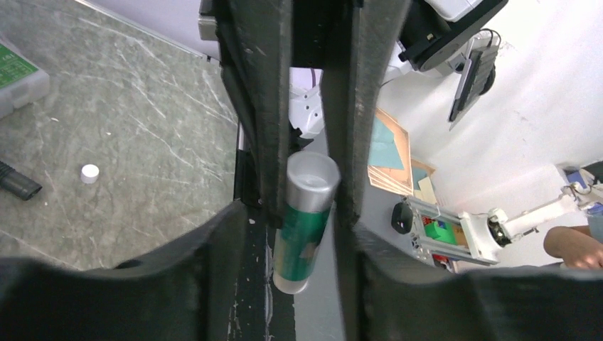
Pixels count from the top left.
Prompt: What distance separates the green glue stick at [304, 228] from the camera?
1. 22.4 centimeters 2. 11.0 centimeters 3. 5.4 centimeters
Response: 2. 11.0 centimeters

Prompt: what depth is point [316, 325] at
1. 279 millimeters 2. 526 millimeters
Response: 2. 526 millimeters

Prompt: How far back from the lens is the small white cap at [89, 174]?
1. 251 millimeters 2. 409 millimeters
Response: 2. 409 millimeters

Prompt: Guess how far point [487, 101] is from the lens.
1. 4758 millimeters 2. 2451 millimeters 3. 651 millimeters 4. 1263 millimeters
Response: 4. 1263 millimeters

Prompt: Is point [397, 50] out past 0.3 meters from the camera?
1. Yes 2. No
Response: 1. Yes

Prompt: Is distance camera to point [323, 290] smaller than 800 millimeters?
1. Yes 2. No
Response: 1. Yes

